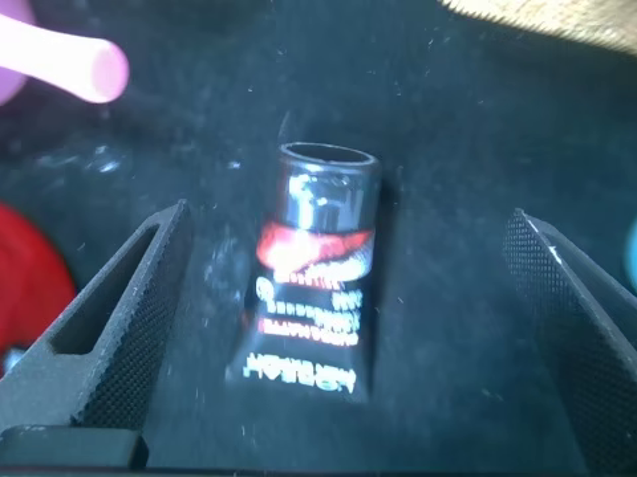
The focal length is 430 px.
At what distance from the camera does pixel (140, 178) appear? I need it in cm. Answer in JSON.
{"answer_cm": 22.2}
I need to know if pixel (138, 403) is closer than 7cm to the camera. Answer in JSON.
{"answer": false}
From the camera, how far is pixel (77, 398)? I need it in cm. Answer in JSON.
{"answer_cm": 7.0}
Which one is less deep in the scene, pixel (25, 395) or pixel (320, 211)? Answer in JSON.
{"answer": "pixel (25, 395)"}
Is pixel (635, 49) out past 30cm from the camera? Answer in JSON.
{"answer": false}
